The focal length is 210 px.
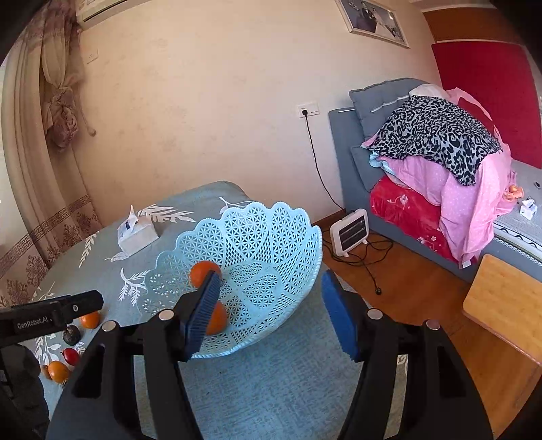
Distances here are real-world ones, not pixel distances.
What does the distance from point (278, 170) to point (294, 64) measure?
782 millimetres

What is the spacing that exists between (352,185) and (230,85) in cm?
109.4

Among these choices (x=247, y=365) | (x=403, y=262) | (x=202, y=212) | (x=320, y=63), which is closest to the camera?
(x=247, y=365)

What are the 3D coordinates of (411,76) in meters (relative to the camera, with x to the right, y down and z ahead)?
(1.616, -1.653, 1.491)

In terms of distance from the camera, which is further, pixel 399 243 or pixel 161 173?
pixel 399 243

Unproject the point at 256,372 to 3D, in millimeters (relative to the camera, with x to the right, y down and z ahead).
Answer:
(-10, 127, 144)

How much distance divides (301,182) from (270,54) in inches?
37.24

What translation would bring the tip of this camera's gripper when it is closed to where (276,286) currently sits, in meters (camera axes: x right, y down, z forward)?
(0.008, 0.035, 0.096)

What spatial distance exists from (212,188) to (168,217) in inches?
6.14

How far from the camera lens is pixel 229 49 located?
95.7 centimetres

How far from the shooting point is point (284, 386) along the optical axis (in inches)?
4.94

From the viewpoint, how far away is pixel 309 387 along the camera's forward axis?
11.8 cm

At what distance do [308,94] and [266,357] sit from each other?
150.6 cm

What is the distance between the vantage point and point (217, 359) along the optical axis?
0.166m

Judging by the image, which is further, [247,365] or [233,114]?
[233,114]

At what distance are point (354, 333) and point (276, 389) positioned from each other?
106 mm

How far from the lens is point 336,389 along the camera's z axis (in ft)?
0.357

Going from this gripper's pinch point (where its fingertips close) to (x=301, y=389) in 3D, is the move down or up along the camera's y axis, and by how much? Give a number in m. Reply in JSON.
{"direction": "down", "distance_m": 0.089}

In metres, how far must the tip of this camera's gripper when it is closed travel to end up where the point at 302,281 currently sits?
0.073

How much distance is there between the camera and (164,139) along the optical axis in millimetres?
1032

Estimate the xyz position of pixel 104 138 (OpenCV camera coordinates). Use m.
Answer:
(-0.968, -0.496, 0.873)

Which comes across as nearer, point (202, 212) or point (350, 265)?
point (202, 212)

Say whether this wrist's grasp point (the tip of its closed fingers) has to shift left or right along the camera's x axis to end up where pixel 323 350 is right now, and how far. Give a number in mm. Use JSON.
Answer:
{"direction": "right", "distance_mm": 44}

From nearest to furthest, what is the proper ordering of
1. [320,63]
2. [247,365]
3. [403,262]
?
1. [247,365]
2. [403,262]
3. [320,63]

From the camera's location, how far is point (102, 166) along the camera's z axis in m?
0.920

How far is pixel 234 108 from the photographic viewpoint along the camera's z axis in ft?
3.667

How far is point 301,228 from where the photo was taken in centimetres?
23.3
